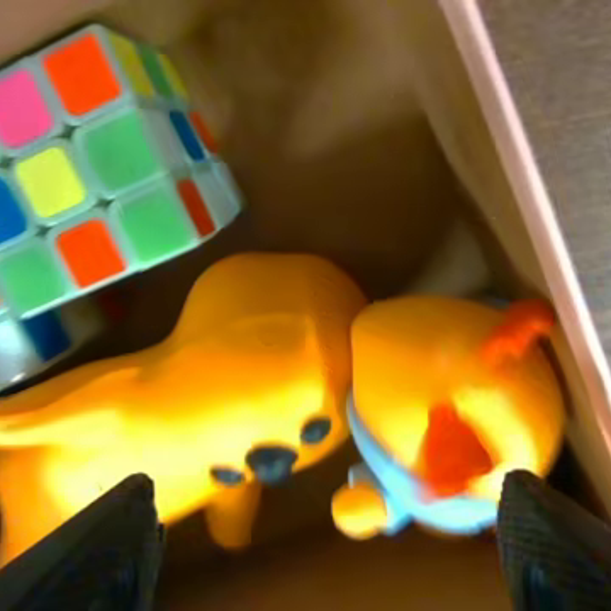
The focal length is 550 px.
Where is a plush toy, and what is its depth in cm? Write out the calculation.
Pixel: (455, 408)
Edge pixels: (348, 416), (562, 424)
Size in the image = √((562 - 348)² + (424 - 416)²) = 214 px
Physical size ≈ 4.9 cm
Depth = focal length · physical size / size in the image = 550 · 4.9 / 214 = 12.6 cm
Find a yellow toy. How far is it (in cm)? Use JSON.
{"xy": [209, 413], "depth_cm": 14.4}
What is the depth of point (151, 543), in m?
0.094
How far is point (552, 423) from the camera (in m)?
0.124
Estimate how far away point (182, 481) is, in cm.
15.1
